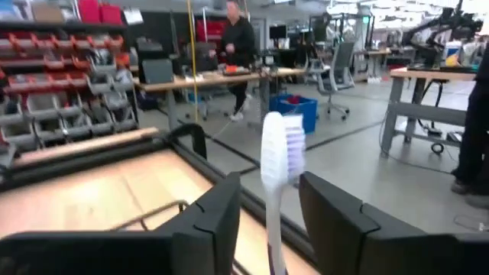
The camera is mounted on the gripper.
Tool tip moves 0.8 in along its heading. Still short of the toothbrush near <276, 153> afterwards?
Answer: No
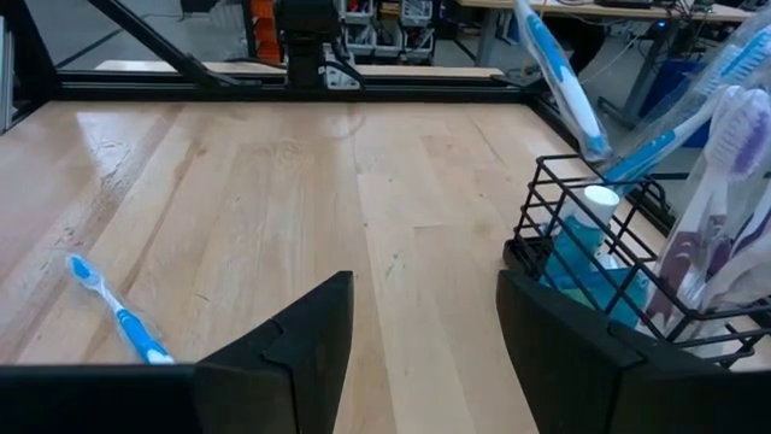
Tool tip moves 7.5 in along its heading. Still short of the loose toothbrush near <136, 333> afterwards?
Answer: No
